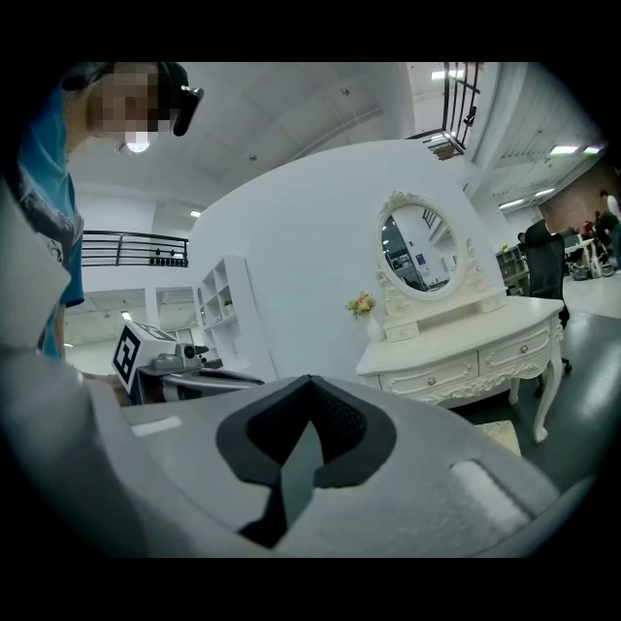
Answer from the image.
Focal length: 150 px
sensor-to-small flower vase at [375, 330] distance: 0.82 m
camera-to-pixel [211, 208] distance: 1.90 m
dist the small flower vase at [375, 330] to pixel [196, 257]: 2.95 m
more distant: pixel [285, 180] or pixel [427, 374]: Pixel [285, 180]
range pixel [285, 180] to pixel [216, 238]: 1.27 m
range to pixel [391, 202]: 0.73 m
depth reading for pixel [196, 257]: 2.15 m
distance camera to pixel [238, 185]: 3.61 m
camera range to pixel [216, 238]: 1.75 m
